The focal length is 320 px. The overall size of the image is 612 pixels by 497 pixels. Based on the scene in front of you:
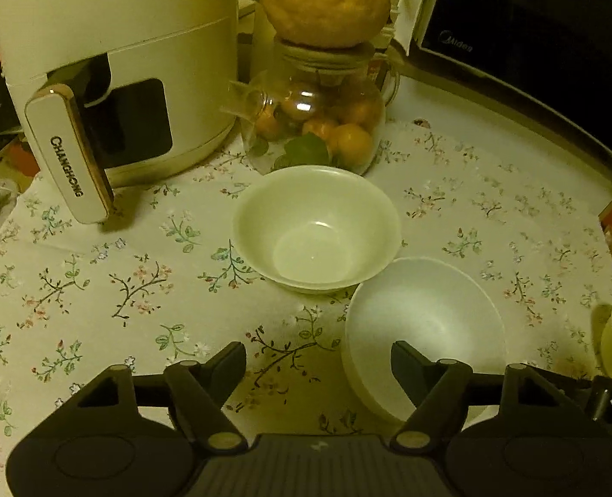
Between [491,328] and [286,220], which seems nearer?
[491,328]

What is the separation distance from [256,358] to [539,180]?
1.580 feet

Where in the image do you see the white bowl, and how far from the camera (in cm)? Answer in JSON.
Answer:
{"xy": [424, 325], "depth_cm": 21.9}

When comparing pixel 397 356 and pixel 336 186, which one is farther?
pixel 336 186

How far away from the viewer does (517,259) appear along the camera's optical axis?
29.0 cm

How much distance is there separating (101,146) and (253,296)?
0.623 feet

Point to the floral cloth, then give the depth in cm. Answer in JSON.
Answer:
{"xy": [106, 290], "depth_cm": 21.5}

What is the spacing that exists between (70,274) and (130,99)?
152mm

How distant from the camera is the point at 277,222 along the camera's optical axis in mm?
254

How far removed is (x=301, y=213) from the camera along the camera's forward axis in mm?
263

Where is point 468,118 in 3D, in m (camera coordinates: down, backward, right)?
(-0.192, -0.391, 0.230)

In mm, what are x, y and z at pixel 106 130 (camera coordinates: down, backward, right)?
(-103, -218, -169)

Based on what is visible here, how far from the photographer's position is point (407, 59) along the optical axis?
0.375m

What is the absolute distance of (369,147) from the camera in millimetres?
293

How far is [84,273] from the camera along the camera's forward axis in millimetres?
220

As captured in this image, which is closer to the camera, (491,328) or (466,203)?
(491,328)

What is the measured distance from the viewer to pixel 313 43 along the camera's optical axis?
0.663 feet

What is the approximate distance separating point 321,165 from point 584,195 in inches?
19.63

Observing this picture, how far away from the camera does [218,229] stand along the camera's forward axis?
0.843 feet
